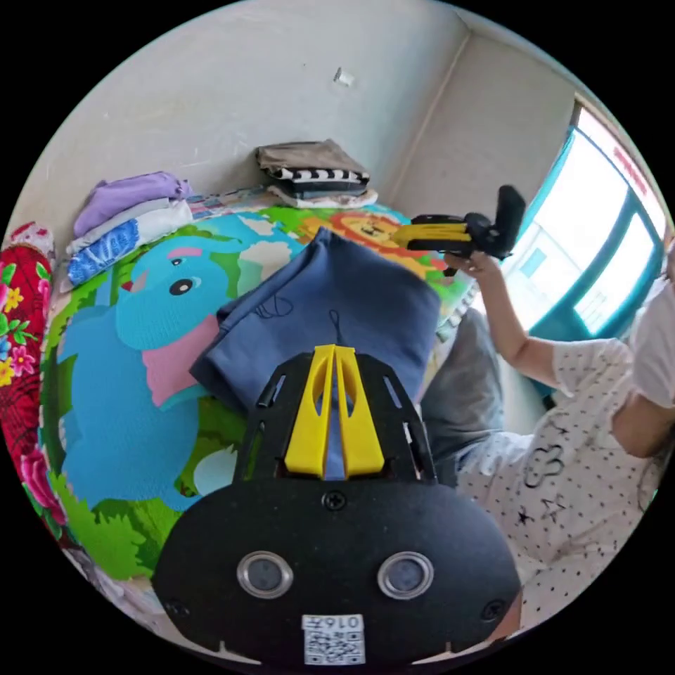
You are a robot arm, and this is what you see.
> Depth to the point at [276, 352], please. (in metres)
0.243 m
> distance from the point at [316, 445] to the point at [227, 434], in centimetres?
19.2 cm
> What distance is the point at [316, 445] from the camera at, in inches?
2.6 in
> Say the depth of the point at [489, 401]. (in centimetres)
46.5 cm
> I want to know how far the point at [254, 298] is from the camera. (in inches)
10.4 in
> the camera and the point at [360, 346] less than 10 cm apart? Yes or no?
No
